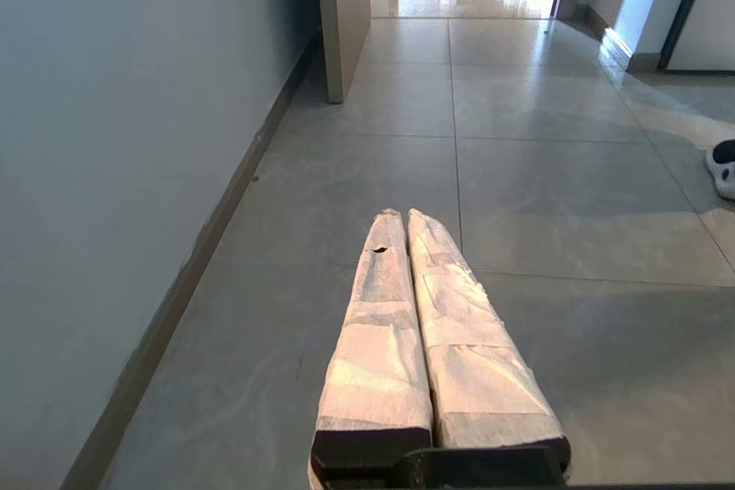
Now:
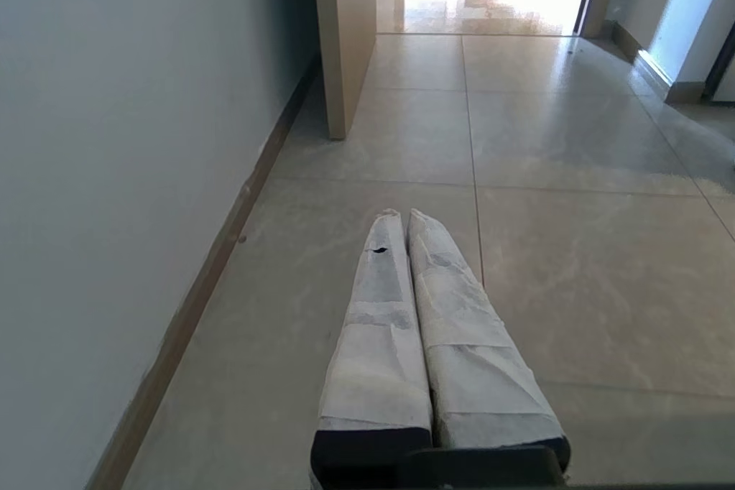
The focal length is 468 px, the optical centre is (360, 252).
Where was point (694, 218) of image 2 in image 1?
[640, 159]
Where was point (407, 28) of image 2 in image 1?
[400, 13]
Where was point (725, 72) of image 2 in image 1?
[675, 45]
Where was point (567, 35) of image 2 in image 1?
[544, 18]
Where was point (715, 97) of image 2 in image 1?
[668, 66]
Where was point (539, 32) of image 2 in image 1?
[519, 16]
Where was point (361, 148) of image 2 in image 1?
[357, 109]
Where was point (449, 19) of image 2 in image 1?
[438, 5]
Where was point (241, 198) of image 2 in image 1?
[254, 144]
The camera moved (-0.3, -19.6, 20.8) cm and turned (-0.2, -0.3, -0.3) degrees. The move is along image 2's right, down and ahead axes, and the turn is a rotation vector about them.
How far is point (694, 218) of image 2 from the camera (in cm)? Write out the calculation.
Match in image 1: (640, 159)
Lens distortion: small
Corrected for the turn = (640, 159) rotated by (0.2, 0.3, 0.3) degrees = (644, 158)
Disparity in y = 158 - 218 = -60 px
Pixels from centre = 158 - 252 = -94 px
Depth = (focal length * move down - pixels from centre * move ahead) / disparity = (468 * (-19.6) - (-94) * 20.8) / (-60) = (-9172.8 - (-1955.2)) / (-60) = -7217.6 / (-60) = 120.3 cm
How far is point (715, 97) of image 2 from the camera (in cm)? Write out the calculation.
Match in image 1: (668, 66)
Lens distortion: small
Corrected for the turn = (668, 66) rotated by (0.2, 0.3, 0.3) degrees = (673, 65)
Disparity in x = 673 - 715 = -42 px
Pixels from centre = 673 - 360 = 313 px
Depth = (focal length * move right - pixels from centre * move ahead) / disparity = (468 * (-0.3) - 313 * 20.8) / (-42) = (-140.4 - 6510.4) / (-42) = -6650.8 / (-42) = 158.4 cm
